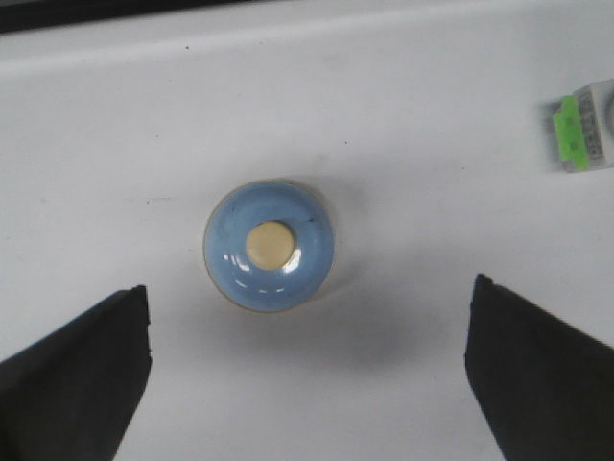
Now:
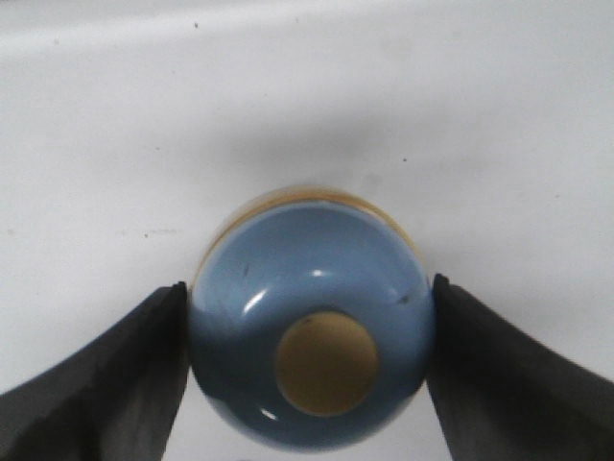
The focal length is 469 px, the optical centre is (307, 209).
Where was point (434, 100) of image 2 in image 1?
[366, 99]
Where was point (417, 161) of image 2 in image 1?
[355, 144]
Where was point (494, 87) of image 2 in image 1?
[411, 89]
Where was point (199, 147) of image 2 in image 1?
[190, 136]
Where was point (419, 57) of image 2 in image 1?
[354, 67]
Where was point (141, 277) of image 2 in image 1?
[147, 233]
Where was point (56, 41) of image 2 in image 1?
[83, 60]
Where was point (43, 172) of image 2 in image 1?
[73, 156]
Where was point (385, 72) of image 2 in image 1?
[329, 79]
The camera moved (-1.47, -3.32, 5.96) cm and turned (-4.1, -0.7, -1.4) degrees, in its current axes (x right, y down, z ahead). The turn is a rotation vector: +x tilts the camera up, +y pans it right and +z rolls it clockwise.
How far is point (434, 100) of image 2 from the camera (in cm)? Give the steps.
Match in image 1: (366, 99)
Lens distortion: small
With the camera's turn undone = (366, 99) rotated by (4.1, 0.7, 1.4) degrees = (376, 64)
Disparity in x = 376 - 434 = -58 px
Pixels from centre = 376 - 307 = 69 px
Depth = (focal length * move right - pixels from centre * move ahead) / disparity = (469 * (-1.47) - 69 * 5.96) / (-58) = (-689.43 - 411.24) / (-58) = -1100.67 / (-58) = 19.0 cm
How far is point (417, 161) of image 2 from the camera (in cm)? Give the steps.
Match in image 1: (355, 144)
Lens distortion: small
With the camera's turn undone = (355, 144) rotated by (4.1, 0.7, 1.4) degrees = (363, 111)
Disparity in x = 363 - 417 = -54 px
Pixels from centre = 363 - 307 = 56 px
Depth = (focal length * move right - pixels from centre * move ahead) / disparity = (469 * (-1.47) - 56 * 5.96) / (-54) = (-689.43 - 333.76) / (-54) = -1023.19 / (-54) = 18.9 cm
